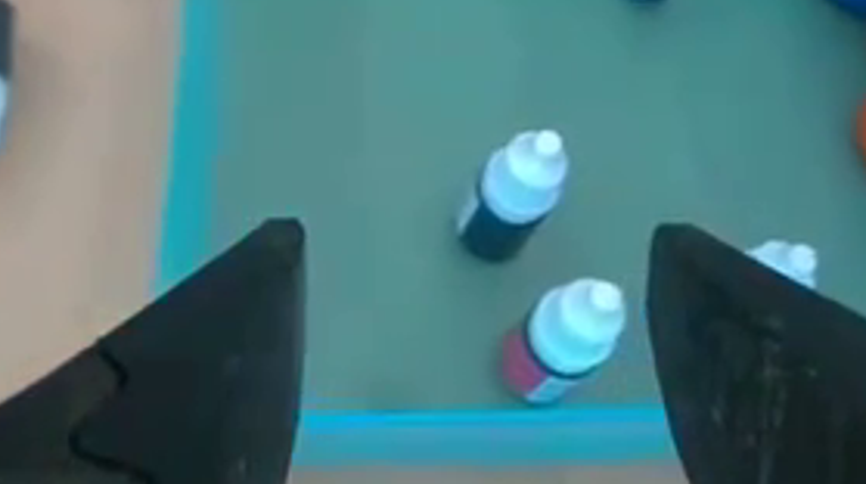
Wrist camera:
the small food coloring bottle at pixel <560, 345> z distance from camera:
21.3 cm
the small food coloring bottle at pixel <560, 345> grip opening:
1.7 cm
